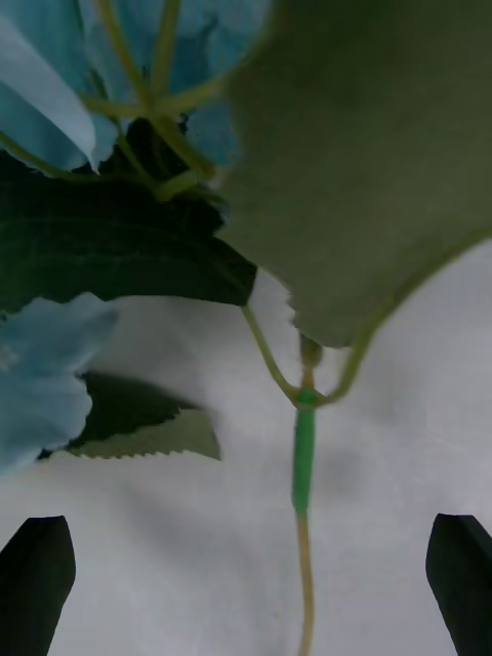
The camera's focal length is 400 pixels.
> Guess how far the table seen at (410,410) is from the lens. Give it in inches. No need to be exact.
5 in
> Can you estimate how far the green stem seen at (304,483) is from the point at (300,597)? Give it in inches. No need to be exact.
2 in
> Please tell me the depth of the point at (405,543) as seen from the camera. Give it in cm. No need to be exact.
14 cm
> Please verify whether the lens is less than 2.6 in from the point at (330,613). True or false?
false
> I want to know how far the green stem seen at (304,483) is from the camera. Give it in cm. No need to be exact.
13 cm
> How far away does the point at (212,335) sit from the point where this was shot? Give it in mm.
116 mm
